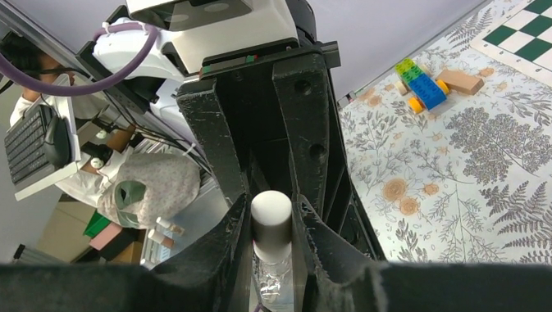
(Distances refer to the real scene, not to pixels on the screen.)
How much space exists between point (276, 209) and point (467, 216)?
0.405 m

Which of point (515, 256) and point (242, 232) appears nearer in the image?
point (242, 232)

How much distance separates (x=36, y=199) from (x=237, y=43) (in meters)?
2.563

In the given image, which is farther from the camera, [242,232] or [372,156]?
[372,156]

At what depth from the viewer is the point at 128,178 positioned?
841mm

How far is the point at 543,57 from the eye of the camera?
50.9cm

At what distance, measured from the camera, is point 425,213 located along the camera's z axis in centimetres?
48.8

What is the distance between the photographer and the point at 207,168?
890 mm

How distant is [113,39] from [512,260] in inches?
20.81

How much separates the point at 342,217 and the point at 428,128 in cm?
42.2

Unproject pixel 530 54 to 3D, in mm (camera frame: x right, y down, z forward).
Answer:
(379, -152, 526)

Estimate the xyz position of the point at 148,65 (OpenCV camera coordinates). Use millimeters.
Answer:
(-137, -97, 379)

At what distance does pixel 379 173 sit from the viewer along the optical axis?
58.1cm

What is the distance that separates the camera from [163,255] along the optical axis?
860 millimetres

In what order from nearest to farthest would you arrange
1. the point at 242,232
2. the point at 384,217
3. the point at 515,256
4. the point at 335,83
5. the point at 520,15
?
1. the point at 242,232
2. the point at 515,256
3. the point at 384,217
4. the point at 520,15
5. the point at 335,83

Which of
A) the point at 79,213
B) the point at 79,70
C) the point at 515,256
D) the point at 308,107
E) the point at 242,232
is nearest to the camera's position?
the point at 242,232

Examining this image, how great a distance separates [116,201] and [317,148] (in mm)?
794

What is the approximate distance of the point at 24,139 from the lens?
812mm

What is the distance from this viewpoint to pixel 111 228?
221.9 cm

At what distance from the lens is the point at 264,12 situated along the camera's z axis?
0.524 feet

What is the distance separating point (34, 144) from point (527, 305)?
92.3 cm

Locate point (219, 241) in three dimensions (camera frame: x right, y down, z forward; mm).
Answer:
(-14, 22, 90)

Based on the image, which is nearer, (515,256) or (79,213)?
(515,256)
